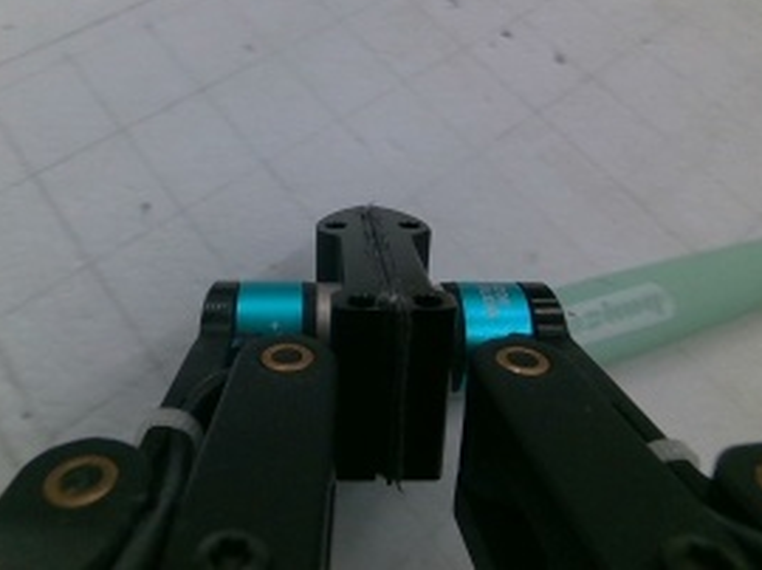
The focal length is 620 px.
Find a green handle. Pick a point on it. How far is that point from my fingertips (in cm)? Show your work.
Where the fingertips would meet: pixel (359, 271), depth ≈ 11.4 cm
Green handle: pixel (726, 286), depth ≈ 12.3 cm
Ahead = object depth − fingertip depth = 12.3 − 11.4 = 0.9 cm
Right of the fingertips ≈ 7.5 cm
Down from the fingertips ≈ 0.4 cm
Total distance = √(ahead² + right² + down²) = √(0.9² + 7.5² + 0.4²) = 7.6 cm
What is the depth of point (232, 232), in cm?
12.0
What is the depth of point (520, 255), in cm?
12.2
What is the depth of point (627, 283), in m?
0.121
